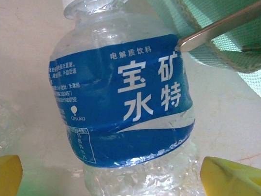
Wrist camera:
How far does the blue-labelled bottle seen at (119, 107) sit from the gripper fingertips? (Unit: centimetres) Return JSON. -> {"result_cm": 3.7}
